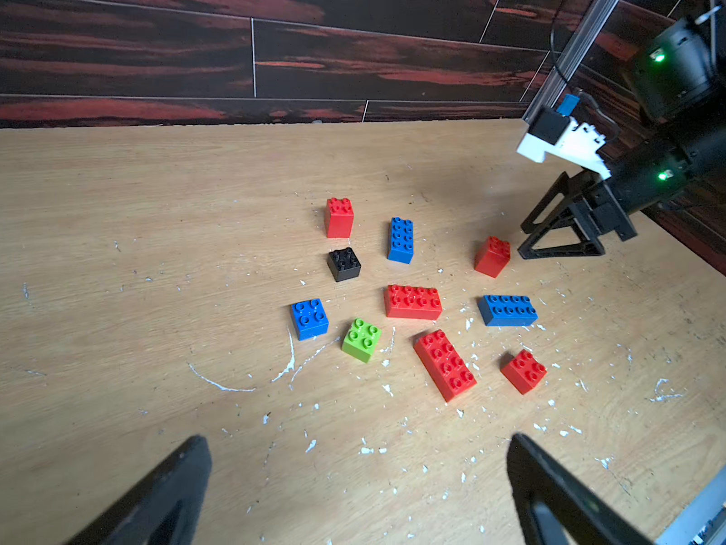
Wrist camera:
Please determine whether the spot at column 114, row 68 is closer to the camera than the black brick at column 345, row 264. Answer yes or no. no
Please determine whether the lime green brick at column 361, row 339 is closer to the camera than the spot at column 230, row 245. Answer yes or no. yes
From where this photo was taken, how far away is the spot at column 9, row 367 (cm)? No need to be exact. roughly 24 centimetres
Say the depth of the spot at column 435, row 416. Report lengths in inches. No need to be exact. roughly 12 inches
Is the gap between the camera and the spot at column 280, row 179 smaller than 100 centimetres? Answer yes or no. yes
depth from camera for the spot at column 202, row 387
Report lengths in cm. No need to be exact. roughly 27 centimetres
